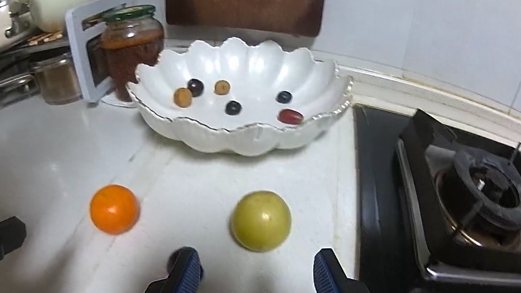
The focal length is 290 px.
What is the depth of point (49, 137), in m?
0.349
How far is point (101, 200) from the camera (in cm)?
21.9
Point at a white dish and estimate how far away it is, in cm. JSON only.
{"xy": [263, 71], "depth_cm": 44.6}
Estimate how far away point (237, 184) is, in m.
0.290
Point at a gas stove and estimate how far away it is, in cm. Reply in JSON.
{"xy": [476, 230], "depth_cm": 21.7}
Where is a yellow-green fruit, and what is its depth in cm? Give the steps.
Location: (261, 220)
Edges: (230, 221), (291, 221)
Size in the image = 291 - 230 = 61 px
Real size ≈ 4.6 cm
Distance from the camera = focal length * real size / size in the image = 290 * 4.6 / 61 = 21.9 cm
